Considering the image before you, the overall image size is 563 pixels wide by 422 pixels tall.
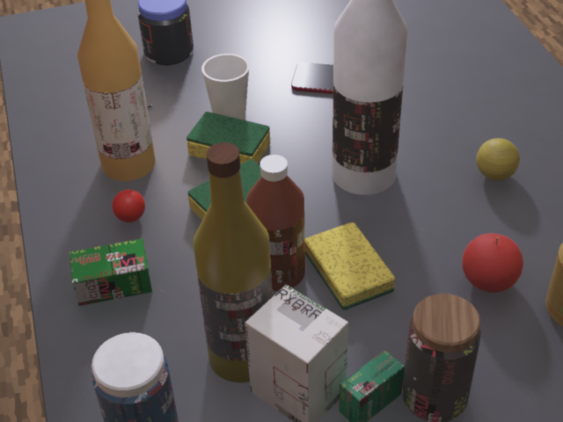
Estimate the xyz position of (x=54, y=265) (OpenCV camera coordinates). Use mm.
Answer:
(-285, 68, 1144)

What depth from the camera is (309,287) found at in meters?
1.105

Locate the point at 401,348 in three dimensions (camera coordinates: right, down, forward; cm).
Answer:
(13.7, 15.7, 103.6)

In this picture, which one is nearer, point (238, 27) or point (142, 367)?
point (142, 367)

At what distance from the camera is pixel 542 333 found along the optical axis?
3.430 feet

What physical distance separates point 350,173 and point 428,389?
0.368 meters

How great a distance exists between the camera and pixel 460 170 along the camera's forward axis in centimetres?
125.1

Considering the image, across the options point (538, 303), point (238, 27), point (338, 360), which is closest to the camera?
point (338, 360)

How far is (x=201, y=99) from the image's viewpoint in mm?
1384

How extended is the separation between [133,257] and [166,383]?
0.245m

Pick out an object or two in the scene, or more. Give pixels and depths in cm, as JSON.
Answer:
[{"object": "bottle", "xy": [230, 265], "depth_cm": 87.8}, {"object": "box", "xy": [371, 388], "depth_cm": 93.6}]

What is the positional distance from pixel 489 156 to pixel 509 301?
214mm

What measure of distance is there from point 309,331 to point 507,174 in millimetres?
440

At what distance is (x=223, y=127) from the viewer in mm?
1281

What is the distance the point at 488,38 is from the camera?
148.3 cm

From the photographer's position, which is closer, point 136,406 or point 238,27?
point 136,406

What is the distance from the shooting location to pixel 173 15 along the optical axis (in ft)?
4.568

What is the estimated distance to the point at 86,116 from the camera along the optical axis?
136.2 centimetres
